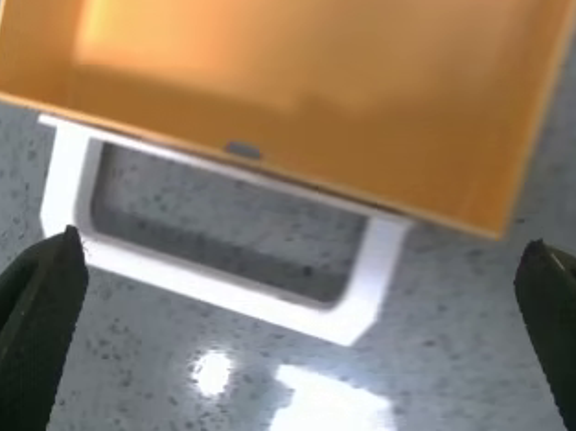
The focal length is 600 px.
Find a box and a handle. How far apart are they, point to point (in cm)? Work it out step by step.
Box: pixel (343, 67), depth ≈ 25.7 cm
Handle: pixel (335, 321), depth ≈ 23.8 cm
Gap in the image plane ≈ 10.8 cm
Depth gap = 25.7 - 23.8 = 1.9 cm
Total distance = √(gap in the image plane² + depth gap²) = √(10.8² + 1.9²) = 11.0 cm
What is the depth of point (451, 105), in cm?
25.2
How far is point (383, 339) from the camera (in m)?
0.269
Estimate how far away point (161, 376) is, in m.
0.287
